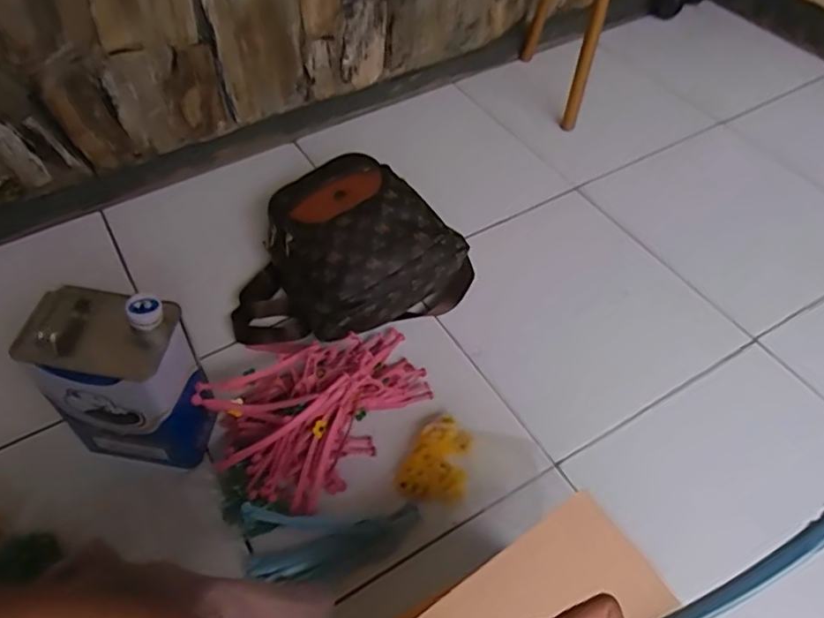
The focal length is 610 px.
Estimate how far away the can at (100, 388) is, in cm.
75.1
